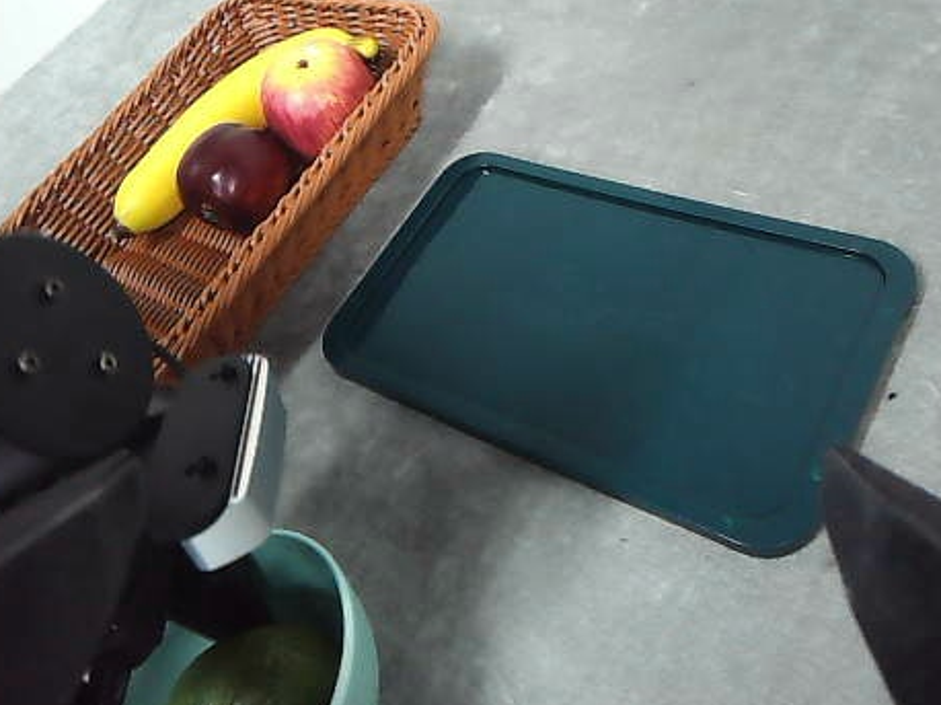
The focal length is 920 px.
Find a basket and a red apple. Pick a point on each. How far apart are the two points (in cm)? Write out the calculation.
Basket: at (179, 260), depth ≈ 57.0 cm
Red apple: at (315, 85), depth ≈ 53.7 cm
Difference across the image ≈ 13.5 cm
Depth difference = 57.0 - 53.7 = 3.3 cm
Total distance = √(difference across the image² + depth difference²) = √(13.5² + 3.3²) = 13.9 cm
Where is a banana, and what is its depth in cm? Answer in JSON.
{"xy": [146, 202], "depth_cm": 55.9}
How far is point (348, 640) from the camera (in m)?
0.309
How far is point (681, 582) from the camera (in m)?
0.371
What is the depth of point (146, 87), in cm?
61.3
